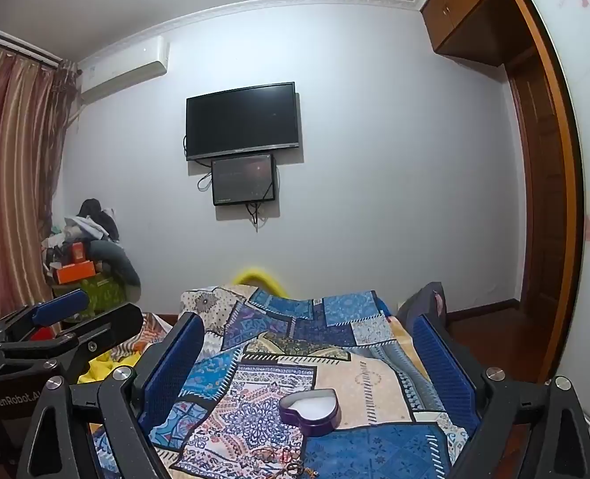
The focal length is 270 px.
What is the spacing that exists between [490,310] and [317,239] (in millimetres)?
1548

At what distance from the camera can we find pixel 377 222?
1703 mm

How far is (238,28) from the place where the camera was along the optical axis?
1.566 meters

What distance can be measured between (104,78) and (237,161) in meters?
1.464

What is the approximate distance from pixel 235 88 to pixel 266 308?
1.461m

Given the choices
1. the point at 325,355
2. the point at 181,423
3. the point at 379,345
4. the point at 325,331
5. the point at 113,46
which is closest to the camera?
the point at 181,423

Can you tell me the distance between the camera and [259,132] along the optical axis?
62.76 inches

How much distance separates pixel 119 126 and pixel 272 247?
1.563m

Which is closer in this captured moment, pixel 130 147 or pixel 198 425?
pixel 198 425

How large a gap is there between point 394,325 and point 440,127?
58.28 inches

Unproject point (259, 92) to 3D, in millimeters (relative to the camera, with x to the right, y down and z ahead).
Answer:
(-232, -938, 1559)

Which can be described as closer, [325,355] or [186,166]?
[325,355]

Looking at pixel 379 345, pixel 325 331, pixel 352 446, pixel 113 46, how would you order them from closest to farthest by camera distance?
1. pixel 352 446
2. pixel 379 345
3. pixel 325 331
4. pixel 113 46

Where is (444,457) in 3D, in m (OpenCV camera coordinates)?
(0.203, 0.302, 0.243)

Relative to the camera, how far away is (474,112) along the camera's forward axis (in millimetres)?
1565

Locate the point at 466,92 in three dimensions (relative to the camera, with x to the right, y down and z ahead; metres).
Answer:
(1.284, -1.125, 1.549)

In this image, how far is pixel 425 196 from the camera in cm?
166.8

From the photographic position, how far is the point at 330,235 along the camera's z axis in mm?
1726

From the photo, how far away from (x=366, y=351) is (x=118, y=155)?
6.882 ft

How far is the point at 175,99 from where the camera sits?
165.5 centimetres

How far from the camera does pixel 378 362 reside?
555mm

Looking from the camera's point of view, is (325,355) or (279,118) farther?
(279,118)

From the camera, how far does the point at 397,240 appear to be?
1.713 meters
